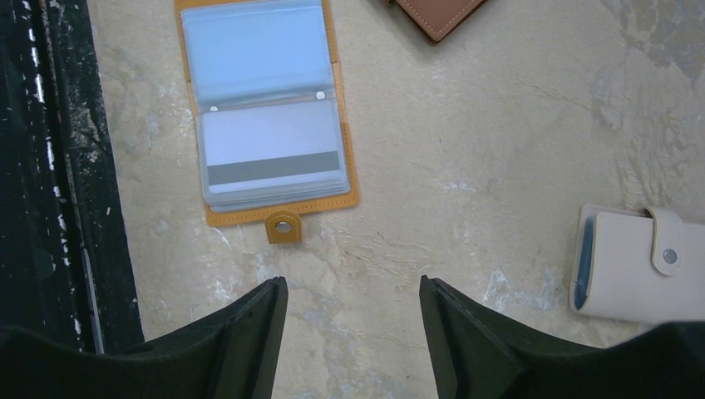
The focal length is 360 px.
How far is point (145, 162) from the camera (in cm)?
24.4
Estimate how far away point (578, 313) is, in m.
0.262
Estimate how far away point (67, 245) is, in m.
0.236
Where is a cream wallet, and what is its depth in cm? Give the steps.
Position in the image: (636, 261)
Edges: (636, 322), (641, 213)
Apparent span = sqrt((641 - 636)^2 + (322 - 213)^2) = 109 px
Physical span: about 7.6 cm
Depth = focal length * physical span / apparent span = 360 * 7.6 / 109 = 25.1 cm
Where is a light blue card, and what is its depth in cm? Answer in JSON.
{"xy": [253, 54], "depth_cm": 24.3}
